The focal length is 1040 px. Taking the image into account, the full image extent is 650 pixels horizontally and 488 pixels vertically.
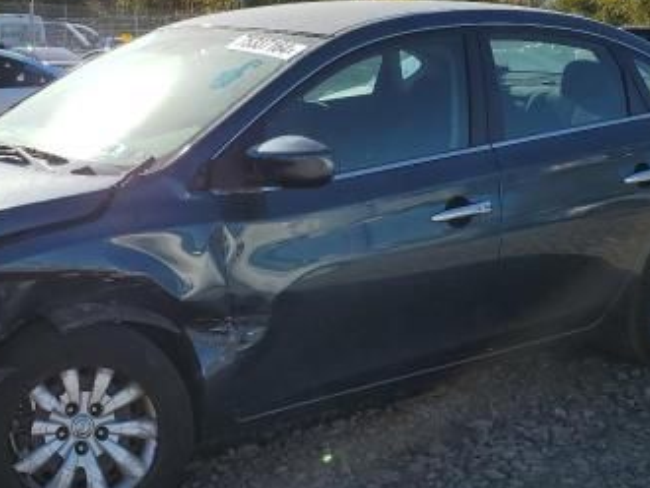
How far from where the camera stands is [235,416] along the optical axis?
3.50 metres

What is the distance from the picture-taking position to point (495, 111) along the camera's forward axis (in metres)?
4.19

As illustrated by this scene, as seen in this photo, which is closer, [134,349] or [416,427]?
[134,349]

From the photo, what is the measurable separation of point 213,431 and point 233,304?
1.47ft

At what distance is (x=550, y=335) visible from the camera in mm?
4455

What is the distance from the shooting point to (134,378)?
10.5 feet

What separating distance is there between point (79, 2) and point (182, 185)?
7056cm

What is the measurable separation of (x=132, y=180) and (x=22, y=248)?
18.4 inches

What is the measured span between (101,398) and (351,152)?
1.28 m

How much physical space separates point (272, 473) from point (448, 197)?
1.21 metres

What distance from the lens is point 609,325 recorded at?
4722 mm

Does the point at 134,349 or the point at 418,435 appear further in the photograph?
the point at 418,435

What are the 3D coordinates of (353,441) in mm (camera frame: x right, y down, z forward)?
(110, 769, 4041)

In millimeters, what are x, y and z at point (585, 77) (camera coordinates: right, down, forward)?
(1116, -714, 4642)

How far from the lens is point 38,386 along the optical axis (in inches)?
120

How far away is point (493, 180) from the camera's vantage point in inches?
160

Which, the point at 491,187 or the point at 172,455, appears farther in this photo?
the point at 491,187

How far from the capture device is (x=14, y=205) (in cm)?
315

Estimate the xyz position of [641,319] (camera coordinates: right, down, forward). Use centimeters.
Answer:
(139, 34, 476)

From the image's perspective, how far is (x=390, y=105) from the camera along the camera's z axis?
397 cm

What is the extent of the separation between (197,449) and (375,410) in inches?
41.1
